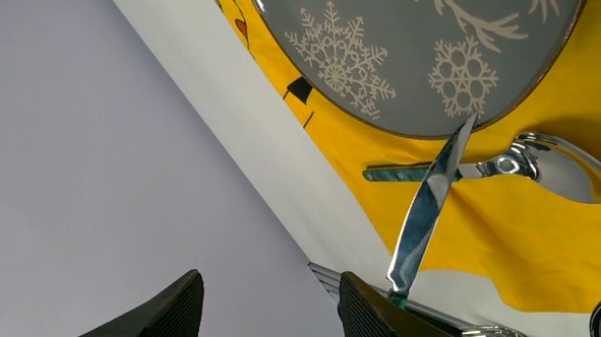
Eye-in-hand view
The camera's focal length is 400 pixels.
If air were blown at the grey deer-print plate at 412,56 from the photo's middle outward, which way would the grey deer-print plate at 412,56 be pushed, left or right? Answer in JSON.
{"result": "right"}

For a person standing where the camera is and facing the same way, which hand, right or left, is farther from the yellow cloth at 504,229? Answer in JSON.
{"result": "left"}

To approach the spoon at 541,157, should a gripper at the image's centre head right or left in the picture? Answer in JSON.
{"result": "right"}

